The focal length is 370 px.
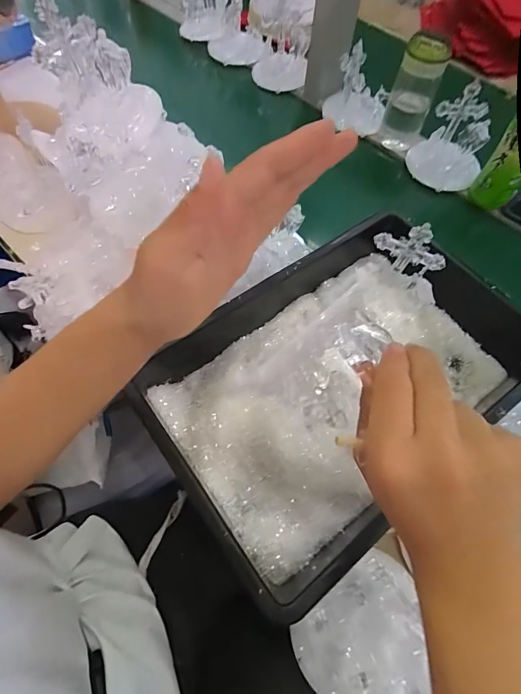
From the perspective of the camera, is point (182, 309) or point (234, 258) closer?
point (182, 309)

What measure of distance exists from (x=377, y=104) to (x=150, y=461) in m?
1.003

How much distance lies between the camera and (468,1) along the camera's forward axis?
82.9 centimetres

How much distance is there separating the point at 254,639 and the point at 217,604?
62 millimetres

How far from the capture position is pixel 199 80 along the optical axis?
37.37 inches

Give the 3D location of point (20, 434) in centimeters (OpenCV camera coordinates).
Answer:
(-19.1, 7.0, 29.8)

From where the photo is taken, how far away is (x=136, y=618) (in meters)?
0.398

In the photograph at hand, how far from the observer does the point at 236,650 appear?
46.2 cm

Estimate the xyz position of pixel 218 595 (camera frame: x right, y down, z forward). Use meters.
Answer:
(-0.056, 0.333, 0.499)

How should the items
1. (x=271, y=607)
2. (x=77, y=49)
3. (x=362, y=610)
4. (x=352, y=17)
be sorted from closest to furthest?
(x=271, y=607)
(x=362, y=610)
(x=77, y=49)
(x=352, y=17)

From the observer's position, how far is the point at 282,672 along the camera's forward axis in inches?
17.59

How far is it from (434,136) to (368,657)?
0.763 m

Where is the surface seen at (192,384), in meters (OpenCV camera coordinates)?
(-0.083, 0.046, 0.458)

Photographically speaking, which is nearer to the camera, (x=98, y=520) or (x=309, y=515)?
(x=309, y=515)

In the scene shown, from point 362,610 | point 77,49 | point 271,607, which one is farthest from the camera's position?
point 77,49

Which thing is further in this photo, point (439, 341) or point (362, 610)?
point (439, 341)

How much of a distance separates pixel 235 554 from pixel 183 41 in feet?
3.589

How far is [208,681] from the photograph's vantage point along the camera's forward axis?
44.3 centimetres

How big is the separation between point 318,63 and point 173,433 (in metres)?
0.821

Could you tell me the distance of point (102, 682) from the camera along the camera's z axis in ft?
1.141

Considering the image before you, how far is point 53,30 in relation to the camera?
41.3 centimetres

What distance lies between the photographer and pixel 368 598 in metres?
0.345

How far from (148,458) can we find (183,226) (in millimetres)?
968
